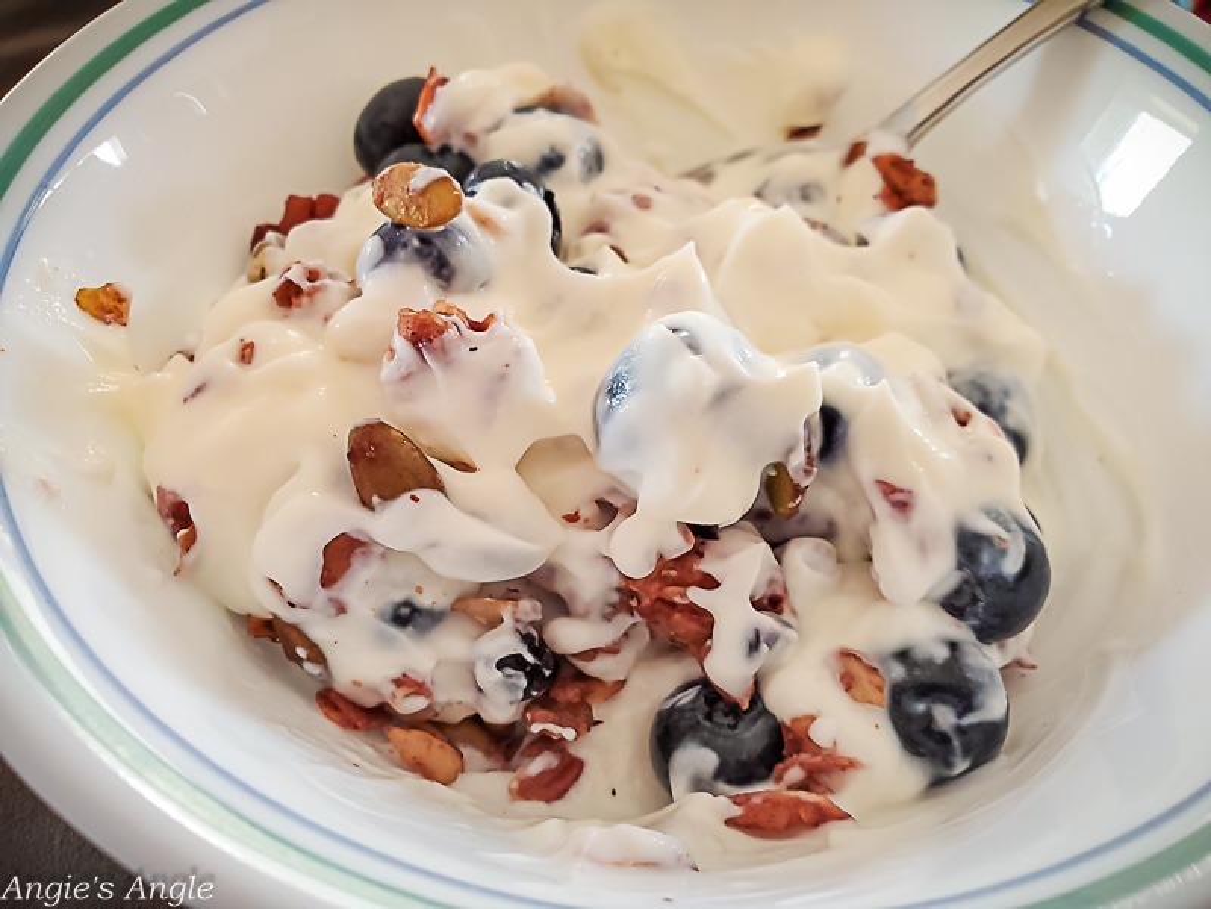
| the chopped pecan at pixel (675, 602) span across (centimetres) | 1 |
| the almond slice at pixel (388, 464) width across (centimetres) | 1 |
| measured distance the almond slice at pixel (388, 464) to the nut piece at pixel (781, 812) (centimetres) | 6 |
